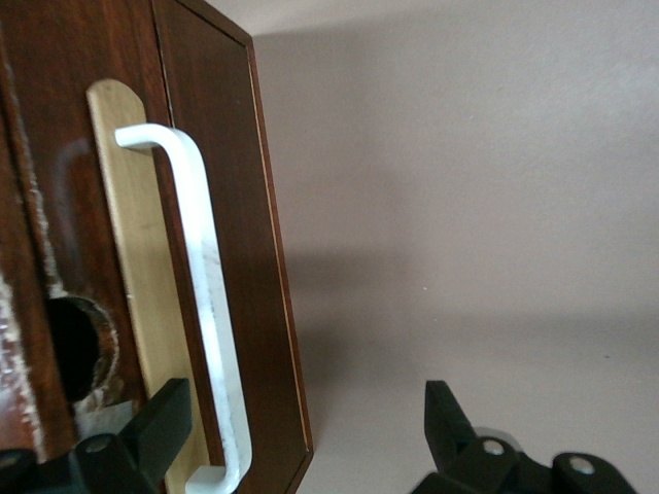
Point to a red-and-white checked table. Not in frame
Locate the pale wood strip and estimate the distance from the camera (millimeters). x=129, y=268, 164 millimeters
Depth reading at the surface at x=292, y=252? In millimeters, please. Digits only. 320
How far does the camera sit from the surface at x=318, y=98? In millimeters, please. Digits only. 294
